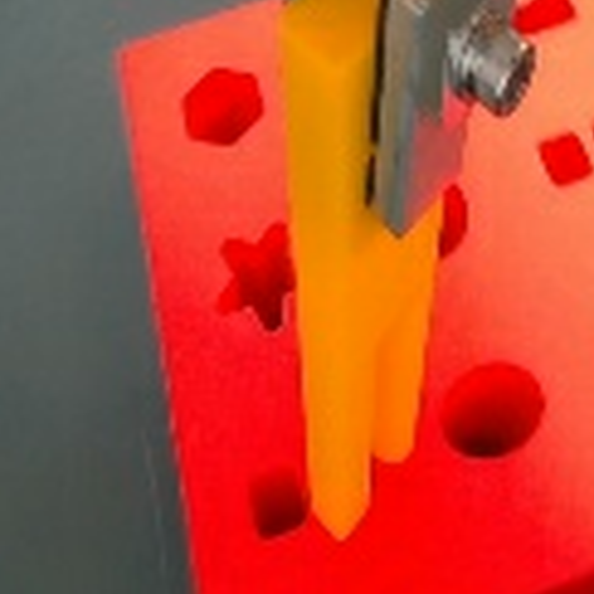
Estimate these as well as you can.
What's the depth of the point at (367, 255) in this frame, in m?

Its depth is about 0.155 m.

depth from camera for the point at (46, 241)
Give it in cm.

Its depth is about 37.3 cm.

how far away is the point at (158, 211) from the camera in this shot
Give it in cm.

I'd say 31.3 cm.

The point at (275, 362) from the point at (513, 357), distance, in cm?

The distance is about 8.6 cm.

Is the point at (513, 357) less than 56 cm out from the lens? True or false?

True.

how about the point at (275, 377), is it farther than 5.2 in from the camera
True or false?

True.

